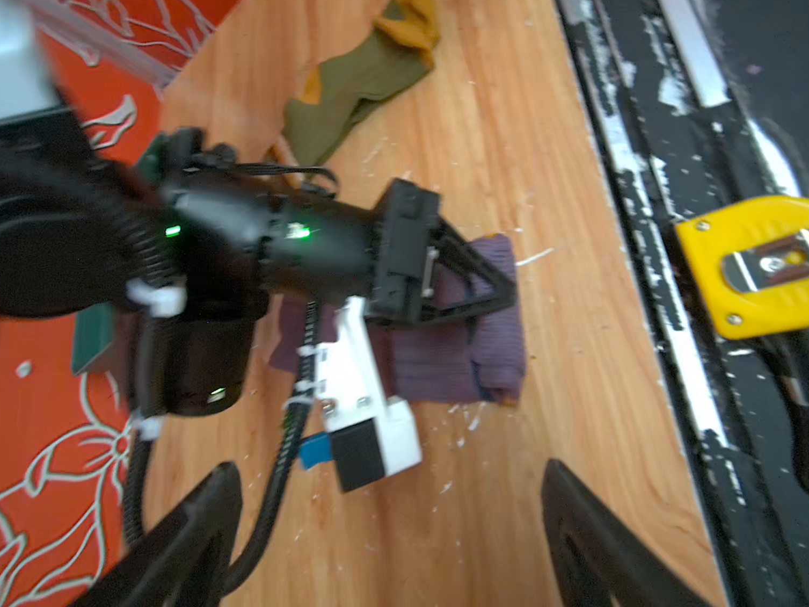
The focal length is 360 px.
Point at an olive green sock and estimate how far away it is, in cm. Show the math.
Position in the image: (354, 97)
Opposite edges: (285, 140), (437, 10)
Size in the image = √((437 - 285)² + (140 - 10)²) = 200 px
Actual size ≈ 20.1 cm
Depth = focal length × actual size / size in the image = 360 × 20.1 / 200 = 36.2 cm
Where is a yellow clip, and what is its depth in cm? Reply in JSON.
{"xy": [771, 264], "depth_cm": 16.0}
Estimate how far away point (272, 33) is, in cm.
51.2
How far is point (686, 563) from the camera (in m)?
0.177
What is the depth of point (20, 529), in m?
0.486
